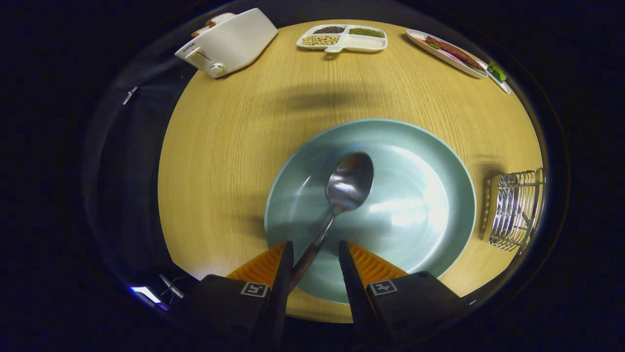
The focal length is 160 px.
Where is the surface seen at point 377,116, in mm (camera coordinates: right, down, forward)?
(65, -81, 148)

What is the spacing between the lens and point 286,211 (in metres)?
0.15

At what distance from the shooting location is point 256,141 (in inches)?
7.06

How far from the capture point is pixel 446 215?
0.12 meters

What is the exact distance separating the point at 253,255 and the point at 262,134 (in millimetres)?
174

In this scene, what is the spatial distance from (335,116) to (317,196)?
0.10 metres

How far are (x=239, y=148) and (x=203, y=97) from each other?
217mm

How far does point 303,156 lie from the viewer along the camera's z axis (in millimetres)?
139

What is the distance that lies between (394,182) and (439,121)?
10.5cm

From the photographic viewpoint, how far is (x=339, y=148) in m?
0.14

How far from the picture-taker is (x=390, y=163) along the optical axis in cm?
13.5

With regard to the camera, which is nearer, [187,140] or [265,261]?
[265,261]

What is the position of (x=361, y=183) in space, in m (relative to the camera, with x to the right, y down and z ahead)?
(0.038, 0.001, 0.132)

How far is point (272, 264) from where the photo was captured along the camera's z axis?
0.10 m

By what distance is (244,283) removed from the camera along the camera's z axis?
0.06 metres

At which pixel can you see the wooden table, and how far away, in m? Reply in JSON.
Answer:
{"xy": [230, 146], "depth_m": 0.190}

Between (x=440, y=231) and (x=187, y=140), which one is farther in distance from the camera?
(x=187, y=140)

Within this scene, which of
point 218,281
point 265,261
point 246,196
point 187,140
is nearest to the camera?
point 218,281

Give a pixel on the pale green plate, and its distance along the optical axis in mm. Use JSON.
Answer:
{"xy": [420, 162], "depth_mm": 127}
